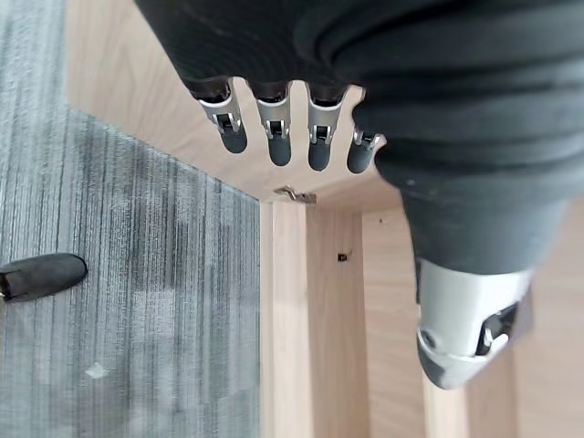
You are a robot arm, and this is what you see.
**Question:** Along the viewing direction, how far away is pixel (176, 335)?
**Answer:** 23.8 in

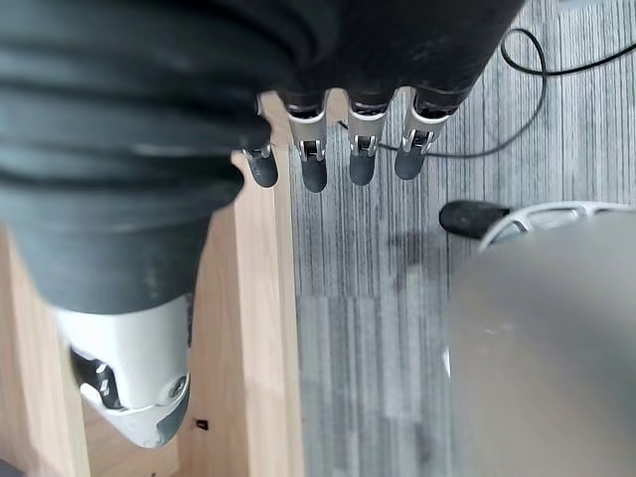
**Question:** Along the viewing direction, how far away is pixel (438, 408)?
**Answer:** 24.1 in

